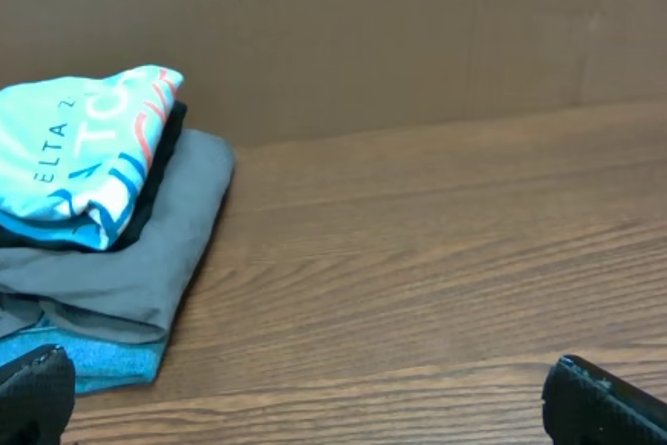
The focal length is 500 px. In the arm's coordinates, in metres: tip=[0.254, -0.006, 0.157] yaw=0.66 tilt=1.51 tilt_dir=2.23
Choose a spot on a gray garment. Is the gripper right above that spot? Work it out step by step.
Gray garment: pixel (105, 293)
Going straight down, the gripper lands: below the picture
Error right in the picture: about -0.140 m
Error up in the picture: about 0.174 m
Picture right, in the arm's axes = (cos(yaw), sin(yaw)) = (cos(0.66), sin(0.66)) = (0.790, 0.613)
Picture up, in the arm's axes = (-sin(yaw), cos(yaw)) = (-0.613, 0.790)
Move = error right * picture right + error up * picture up = -0.140 * (0.790, 0.613) + 0.174 * (-0.613, 0.790) = (-0.217, 0.052) m
Goal = tip + move = (0.254, -0.006) + (-0.217, 0.052) = (0.037, 0.046) m
Distance to move = sqrt((-0.217)^2 + 0.052^2) = 0.223 m
Lined up (within 0.02 m)? 0.223 >= 0.02, so no
